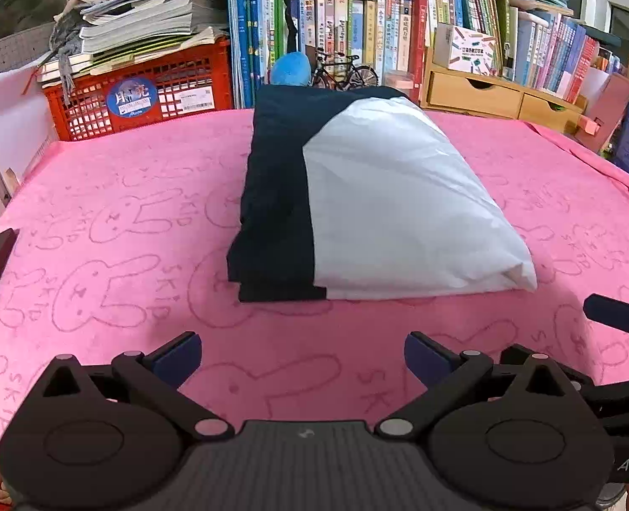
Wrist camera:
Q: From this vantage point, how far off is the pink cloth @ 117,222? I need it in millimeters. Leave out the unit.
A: 267
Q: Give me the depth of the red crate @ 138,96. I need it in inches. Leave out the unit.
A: 17.0
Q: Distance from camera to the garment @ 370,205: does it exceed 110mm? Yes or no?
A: Yes.
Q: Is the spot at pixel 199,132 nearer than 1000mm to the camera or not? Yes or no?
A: Yes.
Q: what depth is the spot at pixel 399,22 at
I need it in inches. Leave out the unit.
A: 17.6
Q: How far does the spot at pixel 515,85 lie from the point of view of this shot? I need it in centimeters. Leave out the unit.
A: 49.4
